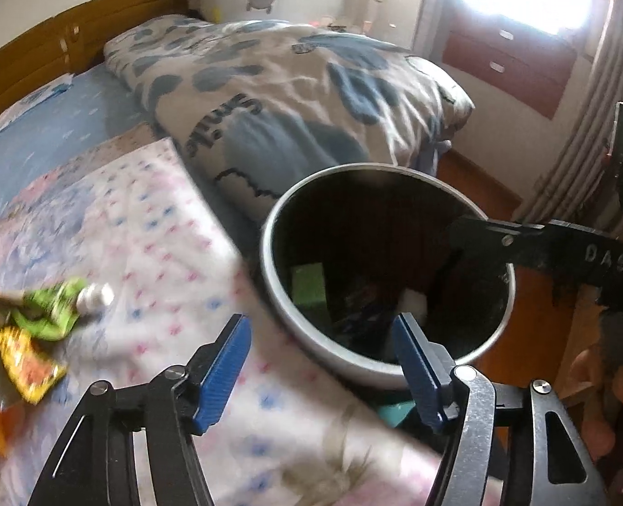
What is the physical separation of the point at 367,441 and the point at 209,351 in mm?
102

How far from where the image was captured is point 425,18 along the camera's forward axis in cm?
51.4

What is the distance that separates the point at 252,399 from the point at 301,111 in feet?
1.223

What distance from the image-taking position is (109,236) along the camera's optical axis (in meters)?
0.211

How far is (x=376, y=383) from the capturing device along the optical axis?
0.496 feet

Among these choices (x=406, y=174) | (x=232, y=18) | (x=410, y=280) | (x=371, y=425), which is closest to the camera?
(x=371, y=425)

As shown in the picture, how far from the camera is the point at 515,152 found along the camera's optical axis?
1089 millimetres

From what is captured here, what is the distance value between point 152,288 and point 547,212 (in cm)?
149.9

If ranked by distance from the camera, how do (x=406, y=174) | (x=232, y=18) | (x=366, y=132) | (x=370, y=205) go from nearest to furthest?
(x=406, y=174) → (x=370, y=205) → (x=366, y=132) → (x=232, y=18)

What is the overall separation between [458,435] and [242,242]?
0.330 m

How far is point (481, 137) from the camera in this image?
121.4 cm

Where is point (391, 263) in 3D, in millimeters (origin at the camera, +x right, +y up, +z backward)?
(98, -13, -338)

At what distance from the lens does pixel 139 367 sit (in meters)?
0.143

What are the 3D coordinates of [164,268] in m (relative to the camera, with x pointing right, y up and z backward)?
(-0.113, -0.012, -0.195)

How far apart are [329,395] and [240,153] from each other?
0.313 metres

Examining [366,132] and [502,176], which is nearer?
[366,132]

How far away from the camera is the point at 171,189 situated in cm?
25.7

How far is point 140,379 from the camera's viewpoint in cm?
13.9

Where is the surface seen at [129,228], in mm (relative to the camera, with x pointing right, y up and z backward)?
(-166, 22, -218)

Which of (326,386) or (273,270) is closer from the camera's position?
(326,386)

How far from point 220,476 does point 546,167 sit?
1571 millimetres

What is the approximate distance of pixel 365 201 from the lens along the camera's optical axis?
284 mm

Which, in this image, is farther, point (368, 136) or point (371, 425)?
point (368, 136)
